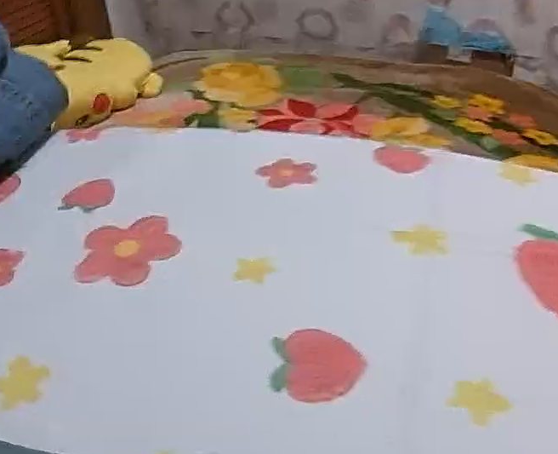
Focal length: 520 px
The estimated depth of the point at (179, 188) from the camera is 29.5 centimeters.
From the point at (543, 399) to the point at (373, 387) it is 6.5 centimeters.
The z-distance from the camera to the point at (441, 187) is 28.6 centimeters.
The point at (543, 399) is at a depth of 16.9 centimeters.
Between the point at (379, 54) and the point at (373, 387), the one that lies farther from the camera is the point at (379, 54).
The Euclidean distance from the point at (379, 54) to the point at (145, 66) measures 106.6 centimeters.
